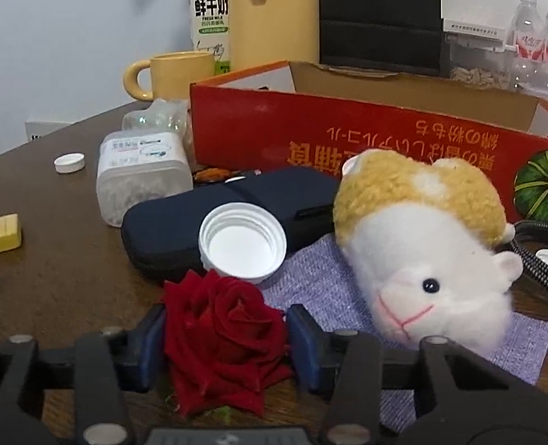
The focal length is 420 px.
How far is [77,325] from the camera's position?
18.1 centimetres

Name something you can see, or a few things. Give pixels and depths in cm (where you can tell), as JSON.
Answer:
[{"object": "white lid", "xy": [241, 239], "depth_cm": 19.5}, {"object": "block", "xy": [4, 233], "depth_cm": 23.2}, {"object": "plush toy", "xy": [423, 252], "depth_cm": 15.6}, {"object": "red rose", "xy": [222, 314], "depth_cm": 12.9}, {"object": "dark blue case", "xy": [172, 225], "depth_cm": 21.8}, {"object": "open red box", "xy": [368, 142]}]

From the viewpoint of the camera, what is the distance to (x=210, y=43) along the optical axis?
2.216 feet

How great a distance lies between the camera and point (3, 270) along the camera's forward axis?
21.5cm

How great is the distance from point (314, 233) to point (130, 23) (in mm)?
917

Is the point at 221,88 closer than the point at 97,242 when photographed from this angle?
No

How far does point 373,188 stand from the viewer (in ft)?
0.622

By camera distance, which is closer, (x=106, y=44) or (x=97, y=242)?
(x=97, y=242)

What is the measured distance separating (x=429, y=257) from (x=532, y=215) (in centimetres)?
16.6

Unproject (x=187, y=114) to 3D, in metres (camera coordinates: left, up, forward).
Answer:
(0.076, 0.096, 0.354)

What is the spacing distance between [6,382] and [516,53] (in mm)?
704

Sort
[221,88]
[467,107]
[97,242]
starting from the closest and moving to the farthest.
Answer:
[97,242], [221,88], [467,107]

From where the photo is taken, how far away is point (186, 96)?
1.834ft

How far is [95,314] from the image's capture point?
0.189m

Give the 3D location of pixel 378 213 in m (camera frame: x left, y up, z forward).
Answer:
(-0.047, 0.004, 0.182)

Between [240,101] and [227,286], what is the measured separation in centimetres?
20.7

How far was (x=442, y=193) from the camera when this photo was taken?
0.186 metres

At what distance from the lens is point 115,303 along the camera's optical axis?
19.8cm
